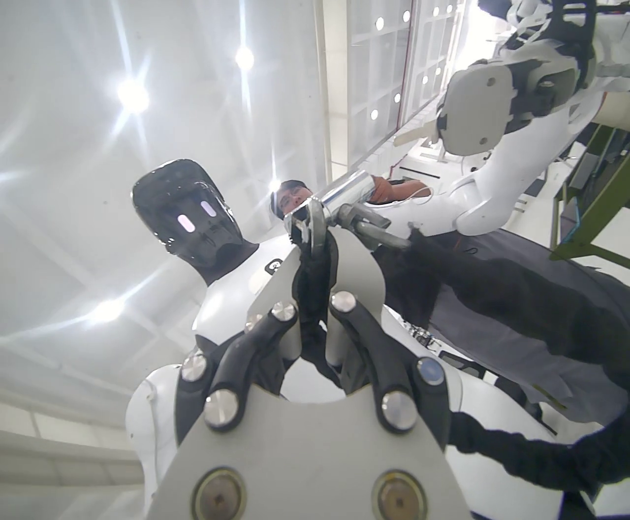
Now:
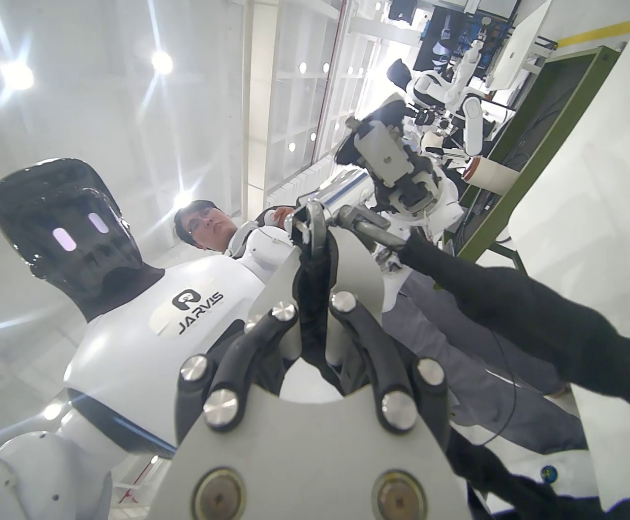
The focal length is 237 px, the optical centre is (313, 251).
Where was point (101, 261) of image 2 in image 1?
[213, 239]
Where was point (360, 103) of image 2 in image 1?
[451, 46]
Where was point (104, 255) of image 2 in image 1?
[215, 234]
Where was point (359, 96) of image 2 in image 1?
[449, 38]
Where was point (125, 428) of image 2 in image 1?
hidden
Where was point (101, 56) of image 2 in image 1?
[195, 66]
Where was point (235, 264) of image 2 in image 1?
hidden
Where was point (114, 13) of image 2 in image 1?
[197, 22]
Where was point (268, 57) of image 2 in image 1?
[342, 23]
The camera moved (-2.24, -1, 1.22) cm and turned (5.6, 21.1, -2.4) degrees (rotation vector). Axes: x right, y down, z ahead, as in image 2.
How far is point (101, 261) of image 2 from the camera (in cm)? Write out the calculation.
In image 1: (213, 239)
Lens distortion: too large to triangulate
Depth by eye: about 36.7 cm
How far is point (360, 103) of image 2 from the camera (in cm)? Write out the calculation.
In image 1: (451, 46)
Lens distortion: too large to triangulate
Depth by eye: about 666.1 cm
